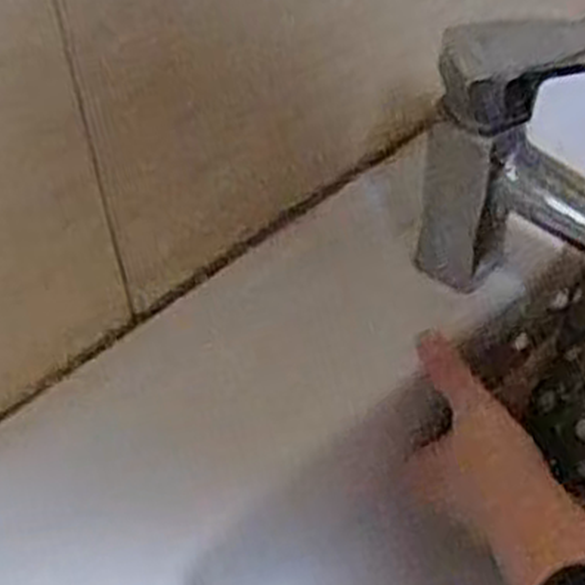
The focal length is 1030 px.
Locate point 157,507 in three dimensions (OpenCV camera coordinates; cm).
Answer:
(-7.3, 11.7, 56.1)

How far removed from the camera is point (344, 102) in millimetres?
624

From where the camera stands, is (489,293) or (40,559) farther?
(489,293)

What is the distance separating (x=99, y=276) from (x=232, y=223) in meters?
0.088

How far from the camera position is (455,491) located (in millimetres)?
582

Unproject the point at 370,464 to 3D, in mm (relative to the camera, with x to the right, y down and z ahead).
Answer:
(45, 100, 593)

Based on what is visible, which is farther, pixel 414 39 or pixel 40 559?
pixel 414 39

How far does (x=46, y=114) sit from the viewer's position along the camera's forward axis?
0.479 m

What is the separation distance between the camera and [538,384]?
611 millimetres

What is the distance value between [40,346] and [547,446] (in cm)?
29.3

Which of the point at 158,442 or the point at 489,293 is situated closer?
the point at 158,442

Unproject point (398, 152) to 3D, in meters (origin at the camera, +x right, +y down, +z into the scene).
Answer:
(0.069, -0.090, 0.677)

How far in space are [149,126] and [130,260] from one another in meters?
0.079

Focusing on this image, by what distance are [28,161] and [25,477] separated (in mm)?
171

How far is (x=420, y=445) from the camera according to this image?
23.26 inches

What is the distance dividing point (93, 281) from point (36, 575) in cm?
15.6

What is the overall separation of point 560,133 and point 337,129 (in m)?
0.201

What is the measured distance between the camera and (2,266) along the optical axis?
0.515 meters

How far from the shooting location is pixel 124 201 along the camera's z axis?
55.3cm

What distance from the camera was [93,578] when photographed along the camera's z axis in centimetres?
53.7

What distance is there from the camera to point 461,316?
0.631 meters
